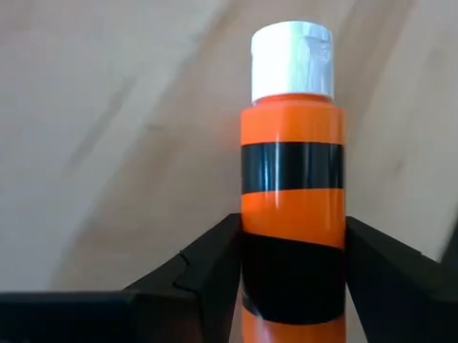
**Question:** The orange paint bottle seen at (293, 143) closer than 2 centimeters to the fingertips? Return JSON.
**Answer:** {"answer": false}

